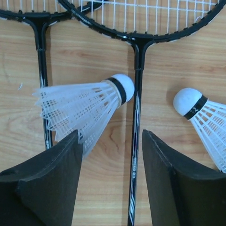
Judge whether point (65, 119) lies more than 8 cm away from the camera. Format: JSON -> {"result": true}
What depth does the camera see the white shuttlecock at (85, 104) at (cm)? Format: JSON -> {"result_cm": 16.2}
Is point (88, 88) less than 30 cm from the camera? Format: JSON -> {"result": true}
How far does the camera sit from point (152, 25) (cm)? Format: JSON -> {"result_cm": 18.6}
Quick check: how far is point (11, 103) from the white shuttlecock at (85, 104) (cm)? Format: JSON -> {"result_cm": 7.4}
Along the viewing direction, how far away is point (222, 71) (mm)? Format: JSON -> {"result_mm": 201}
